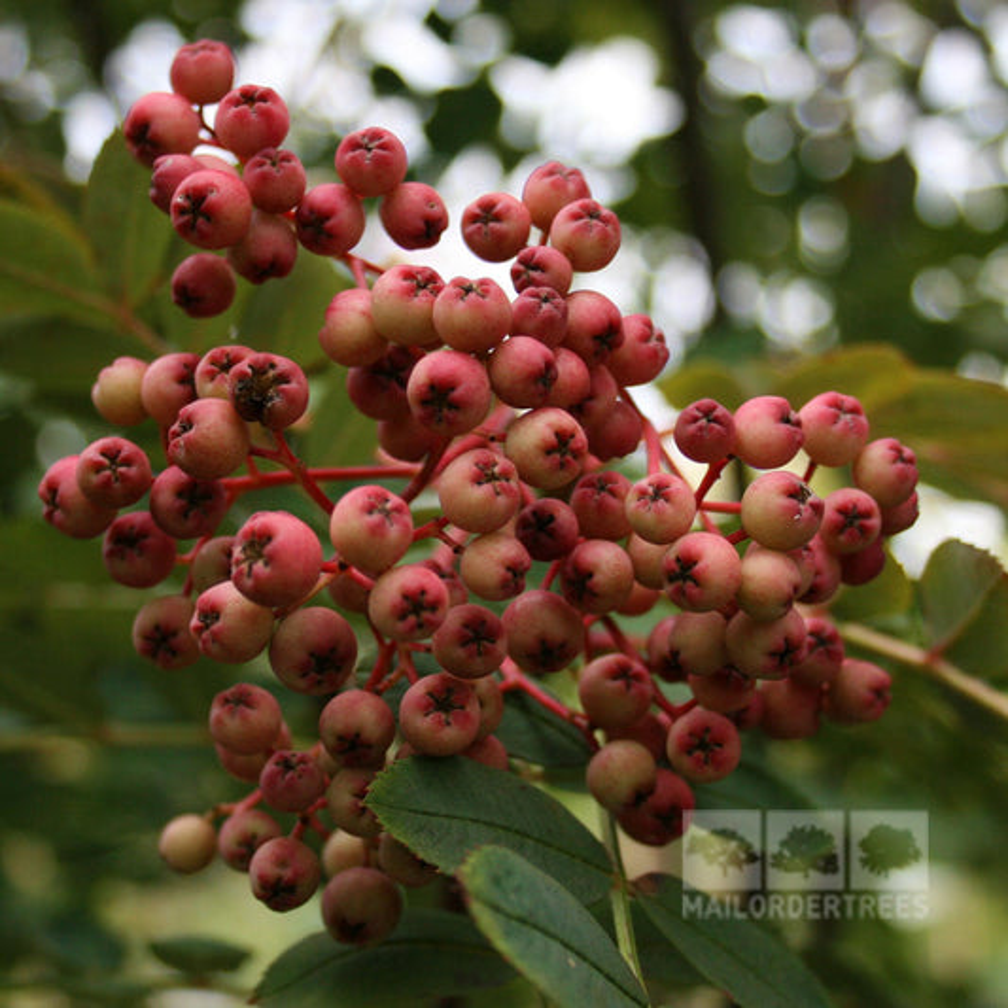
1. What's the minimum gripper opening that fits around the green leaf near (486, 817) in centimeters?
1.2 cm
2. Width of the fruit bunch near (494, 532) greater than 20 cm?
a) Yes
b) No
b
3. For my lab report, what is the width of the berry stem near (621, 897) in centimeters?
0.2 cm
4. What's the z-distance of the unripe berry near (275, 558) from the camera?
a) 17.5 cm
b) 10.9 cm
a
